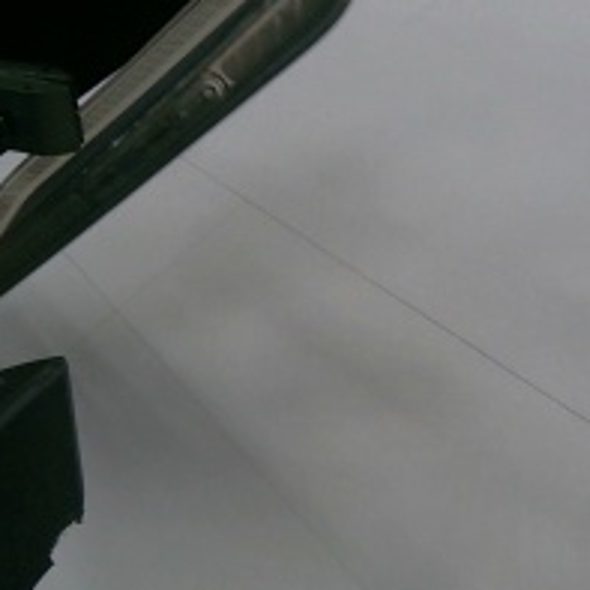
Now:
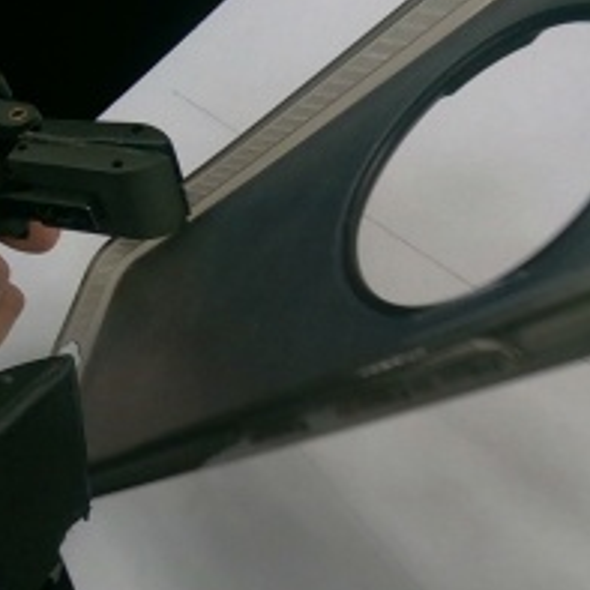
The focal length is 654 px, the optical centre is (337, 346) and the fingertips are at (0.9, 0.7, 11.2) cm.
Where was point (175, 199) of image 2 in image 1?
[71, 123]
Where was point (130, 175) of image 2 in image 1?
[37, 96]
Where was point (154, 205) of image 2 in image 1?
[55, 125]
